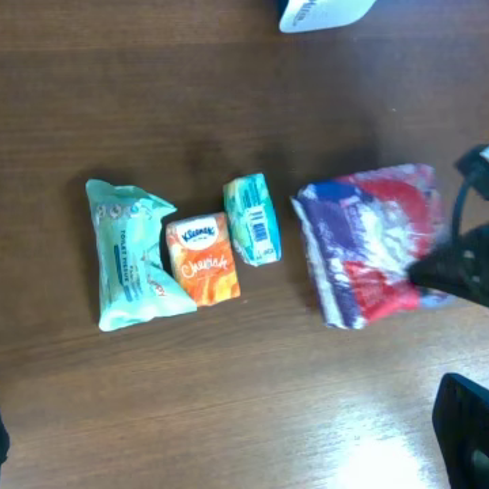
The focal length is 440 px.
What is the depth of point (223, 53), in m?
0.407
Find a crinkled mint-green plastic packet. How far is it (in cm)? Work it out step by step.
Pixel: (144, 296)
Endpoints: (135, 186), (148, 320)
Size in the image = √((148 − 135)² + (320 − 186)²) = 135 px
True size ≈ 11.2 cm
Depth = focal length × true size / size in the image = 440 × 11.2 / 135 = 36.5 cm
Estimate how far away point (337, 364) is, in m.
0.439
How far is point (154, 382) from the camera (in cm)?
40.1
